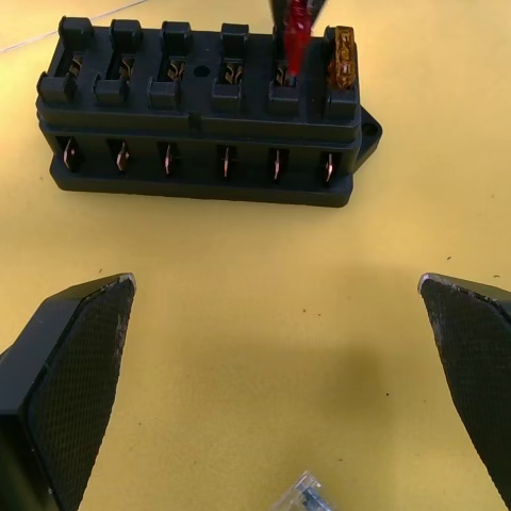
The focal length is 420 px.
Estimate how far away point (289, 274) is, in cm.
11.8
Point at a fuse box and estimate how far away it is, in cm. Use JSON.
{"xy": [207, 118], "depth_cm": 10.7}
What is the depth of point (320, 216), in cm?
12.6
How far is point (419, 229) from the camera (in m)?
0.123
